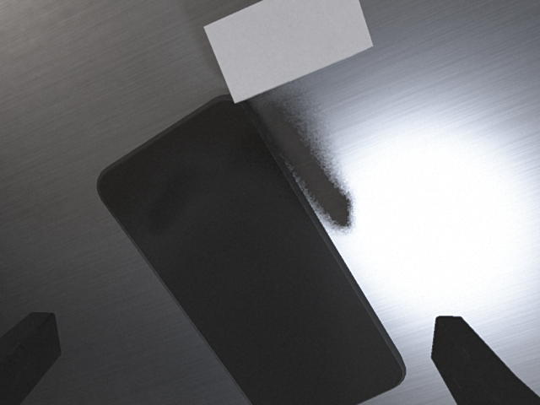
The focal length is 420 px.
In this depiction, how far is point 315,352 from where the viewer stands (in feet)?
0.57

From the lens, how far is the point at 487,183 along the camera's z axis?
161 mm

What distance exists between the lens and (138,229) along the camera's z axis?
16.4cm

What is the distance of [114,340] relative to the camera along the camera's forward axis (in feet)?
0.61

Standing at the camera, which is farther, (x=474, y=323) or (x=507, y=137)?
(x=474, y=323)

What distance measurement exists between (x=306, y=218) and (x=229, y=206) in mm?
30

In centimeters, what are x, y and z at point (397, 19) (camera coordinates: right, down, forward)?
(4.5, -6.4, 14.7)

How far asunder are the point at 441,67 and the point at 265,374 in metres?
0.14

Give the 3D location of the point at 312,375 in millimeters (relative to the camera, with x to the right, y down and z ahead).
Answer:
(18, 74, 178)

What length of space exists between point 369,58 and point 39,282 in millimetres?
164

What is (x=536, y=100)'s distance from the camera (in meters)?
0.15

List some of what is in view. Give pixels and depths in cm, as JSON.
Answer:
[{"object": "block", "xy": [284, 41], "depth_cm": 12.0}, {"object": "phone", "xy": [250, 261], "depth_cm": 16.5}]

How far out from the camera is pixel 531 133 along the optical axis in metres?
0.16

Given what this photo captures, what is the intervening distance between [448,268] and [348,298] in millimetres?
43

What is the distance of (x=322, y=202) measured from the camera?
166mm

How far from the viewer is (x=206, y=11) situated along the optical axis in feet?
0.49
